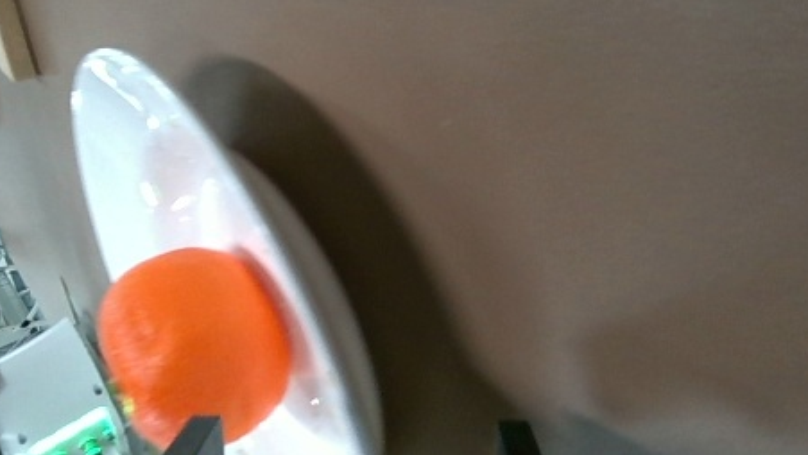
Grasp planning: width of the orange at (190, 326)? -> about 58 mm
How far from the orange at (190, 326) is the plate at (165, 188)? -> about 69 mm
Work out how far the orange at (190, 326) is from the camera's viewpoint. -> about 223 mm
